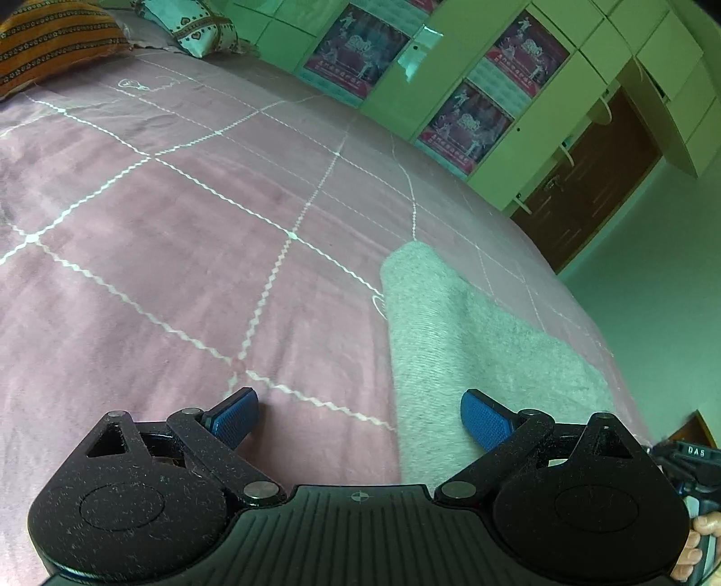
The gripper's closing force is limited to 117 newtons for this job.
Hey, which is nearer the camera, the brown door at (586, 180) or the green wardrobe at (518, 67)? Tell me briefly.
The green wardrobe.
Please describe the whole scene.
A black gripper with blue pads reaches over a bed covered in a pink spread with pale wavy lines, where a folded grey cloth lies. Two patterned pillows sit at the far left, and pale green cabinets with picture panels stand behind the bed. A brown door and a green wall are to the right, and part of a hand holding a dark device shows at the right edge.
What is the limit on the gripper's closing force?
117 newtons
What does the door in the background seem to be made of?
Brown wood
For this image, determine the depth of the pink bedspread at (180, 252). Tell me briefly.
The camera is 19.0 cm from the pink bedspread at (180, 252).
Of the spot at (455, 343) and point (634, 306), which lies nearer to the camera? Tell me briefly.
The nearer one is the spot at (455, 343).
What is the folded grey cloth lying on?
The pink bedspread
